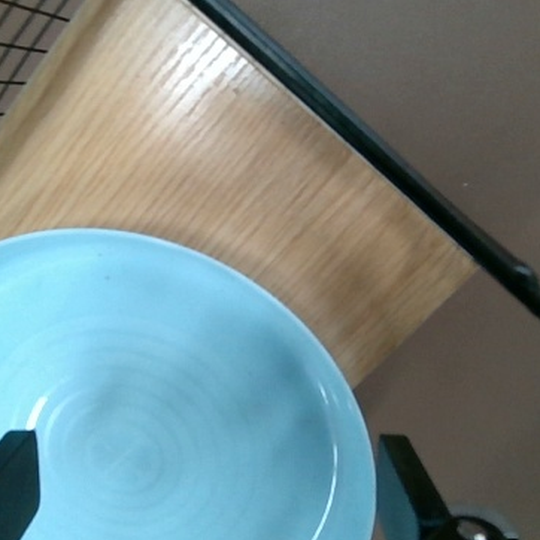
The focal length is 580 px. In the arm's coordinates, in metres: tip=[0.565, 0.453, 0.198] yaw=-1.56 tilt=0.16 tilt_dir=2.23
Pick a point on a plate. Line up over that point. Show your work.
Plate: at (112, 387)
Where the gripper would land: (234, 385)
Offset right in the picture ≈ -0.045 m
Offset up in the picture ≈ -0.003 m
Picture right, in the arm's axes = (cos(yaw), sin(yaw)) = (cos(-1.56), sin(-1.56)) = (0.011, -1.000)
Picture up, in the arm's axes = (-sin(yaw), cos(yaw)) = (1.000, 0.011)
Move = offset right · picture right + offset up · picture up = -0.045 · (0.011, -1.000) + (-0.003) · (1.000, 0.011) = (-0.003, 0.045) m
Goal = tip + move = (0.565, 0.453) + (-0.003, 0.045) = (0.562, 0.498) m
Length of the move = √((-0.003)² + 0.045²) = 0.045 m
Lined up to begin with (within 0.02 m)? 0.045 ≥ 0.02, so no
